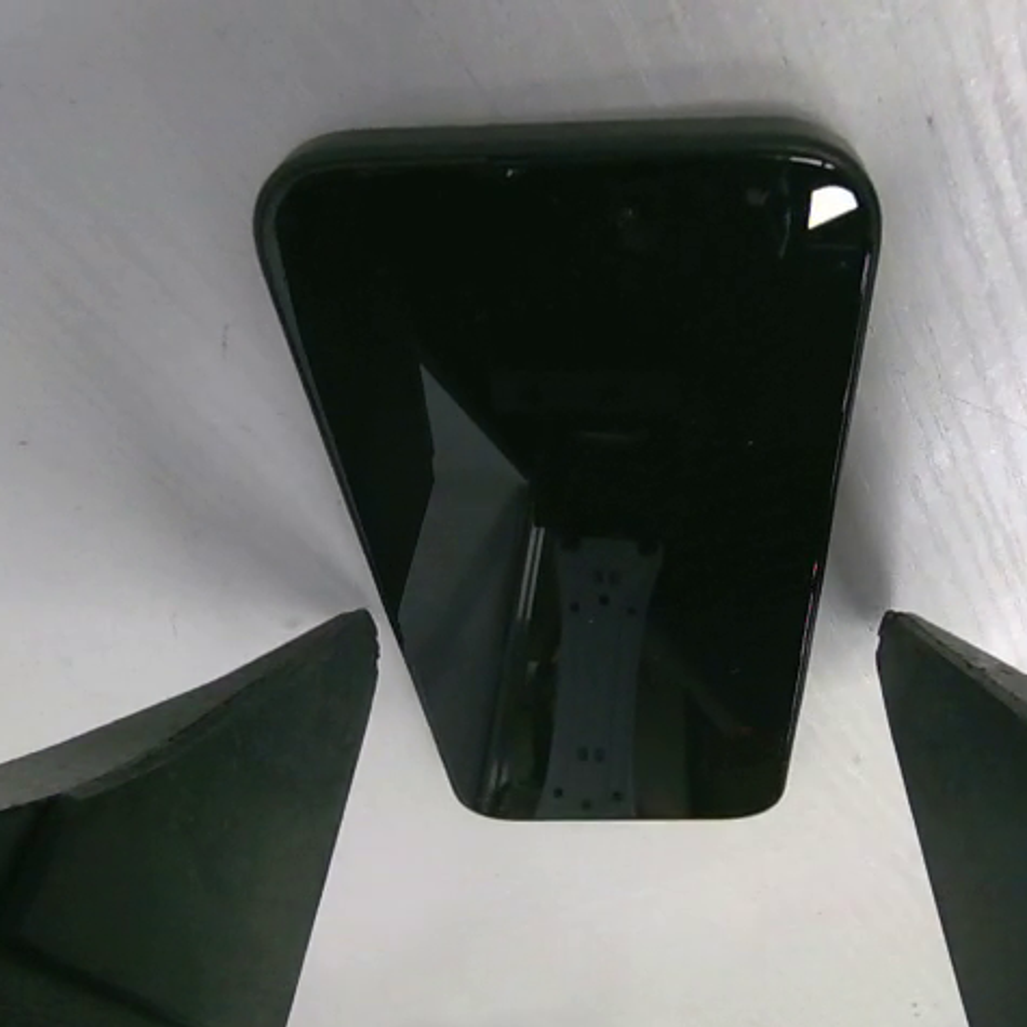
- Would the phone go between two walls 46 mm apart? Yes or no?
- No
